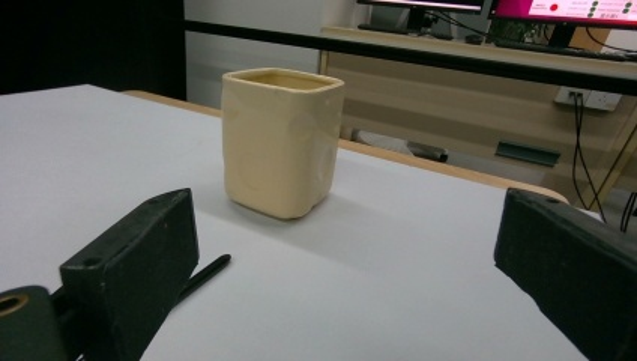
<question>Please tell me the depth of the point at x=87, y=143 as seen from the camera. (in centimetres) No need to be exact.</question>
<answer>approximately 37 cm</answer>
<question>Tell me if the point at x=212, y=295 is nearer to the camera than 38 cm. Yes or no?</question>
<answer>yes</answer>
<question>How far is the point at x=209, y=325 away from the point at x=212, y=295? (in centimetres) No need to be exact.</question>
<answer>approximately 2 cm</answer>
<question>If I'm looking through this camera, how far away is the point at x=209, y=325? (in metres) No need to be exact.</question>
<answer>approximately 0.17 m</answer>
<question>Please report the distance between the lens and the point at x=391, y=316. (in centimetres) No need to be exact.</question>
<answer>approximately 19 cm</answer>
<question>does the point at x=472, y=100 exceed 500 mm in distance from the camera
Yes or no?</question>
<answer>yes</answer>
